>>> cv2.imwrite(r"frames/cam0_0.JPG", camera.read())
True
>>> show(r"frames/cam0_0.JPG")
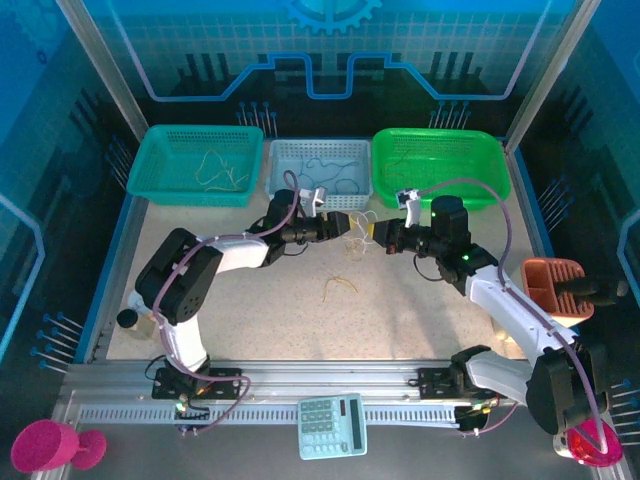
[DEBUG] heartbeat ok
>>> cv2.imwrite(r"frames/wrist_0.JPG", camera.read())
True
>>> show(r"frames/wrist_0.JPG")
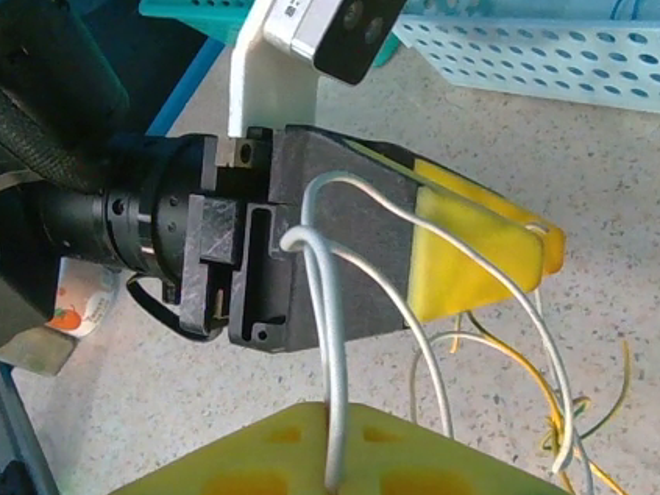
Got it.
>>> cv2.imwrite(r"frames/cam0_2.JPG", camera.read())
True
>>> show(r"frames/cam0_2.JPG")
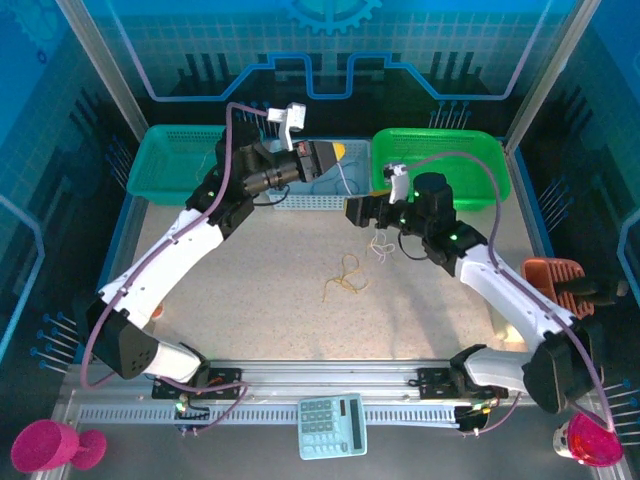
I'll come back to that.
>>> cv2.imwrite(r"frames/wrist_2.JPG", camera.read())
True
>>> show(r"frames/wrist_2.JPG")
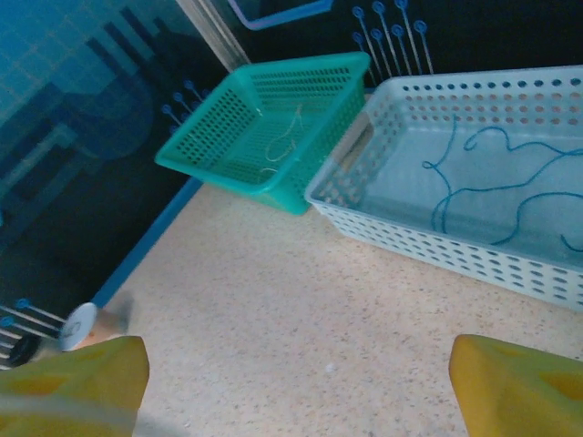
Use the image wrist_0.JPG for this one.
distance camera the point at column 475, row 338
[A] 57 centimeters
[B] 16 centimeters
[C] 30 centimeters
[C] 30 centimeters

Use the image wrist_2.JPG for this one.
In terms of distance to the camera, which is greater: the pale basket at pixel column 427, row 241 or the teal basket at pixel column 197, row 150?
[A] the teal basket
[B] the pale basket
[A] the teal basket

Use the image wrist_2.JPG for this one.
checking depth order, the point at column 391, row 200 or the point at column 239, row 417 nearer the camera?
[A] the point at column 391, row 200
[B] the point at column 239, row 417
[B] the point at column 239, row 417

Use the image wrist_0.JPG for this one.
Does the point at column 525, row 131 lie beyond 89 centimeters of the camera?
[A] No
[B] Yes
[A] No

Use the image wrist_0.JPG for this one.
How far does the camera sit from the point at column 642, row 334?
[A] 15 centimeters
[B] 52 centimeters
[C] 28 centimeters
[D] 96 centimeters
[C] 28 centimeters

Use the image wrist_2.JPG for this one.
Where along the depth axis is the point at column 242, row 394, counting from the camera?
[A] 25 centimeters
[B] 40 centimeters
[B] 40 centimeters

